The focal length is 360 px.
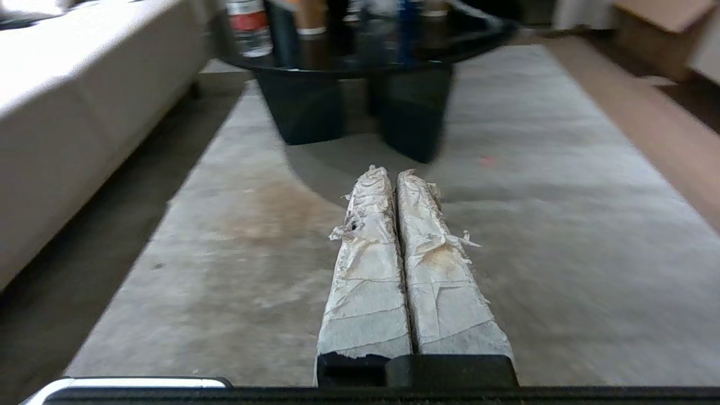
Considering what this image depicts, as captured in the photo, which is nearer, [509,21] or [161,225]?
[509,21]

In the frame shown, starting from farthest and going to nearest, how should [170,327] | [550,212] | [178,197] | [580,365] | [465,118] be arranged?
1. [465,118]
2. [178,197]
3. [550,212]
4. [170,327]
5. [580,365]

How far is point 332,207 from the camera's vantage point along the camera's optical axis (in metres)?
1.064

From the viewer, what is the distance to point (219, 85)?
5.779ft

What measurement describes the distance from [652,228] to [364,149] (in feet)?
2.837

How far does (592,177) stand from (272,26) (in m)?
1.010

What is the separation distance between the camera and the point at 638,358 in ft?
2.270

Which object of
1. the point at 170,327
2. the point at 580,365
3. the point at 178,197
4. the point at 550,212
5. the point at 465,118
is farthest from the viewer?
the point at 465,118

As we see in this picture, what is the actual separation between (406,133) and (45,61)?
1000 millimetres

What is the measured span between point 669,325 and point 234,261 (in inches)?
38.97

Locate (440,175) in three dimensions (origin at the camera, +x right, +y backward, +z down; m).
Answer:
(0.249, -1.148, -0.087)

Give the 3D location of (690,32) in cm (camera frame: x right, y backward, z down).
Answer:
(130.4, -142.3, -67.5)

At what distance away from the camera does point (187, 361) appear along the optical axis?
2.445ft

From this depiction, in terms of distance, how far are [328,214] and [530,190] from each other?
0.600 metres

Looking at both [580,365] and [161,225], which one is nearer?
[580,365]

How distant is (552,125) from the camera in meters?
1.329

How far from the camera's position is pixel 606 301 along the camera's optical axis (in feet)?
2.576

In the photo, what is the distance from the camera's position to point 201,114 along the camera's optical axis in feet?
5.095

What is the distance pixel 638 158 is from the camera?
1.153 m

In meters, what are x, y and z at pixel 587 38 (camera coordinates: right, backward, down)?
(1.226, -1.942, -0.893)

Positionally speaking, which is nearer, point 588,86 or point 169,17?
point 169,17

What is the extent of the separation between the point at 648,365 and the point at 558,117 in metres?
0.956

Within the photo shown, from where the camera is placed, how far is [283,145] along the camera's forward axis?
1330 mm
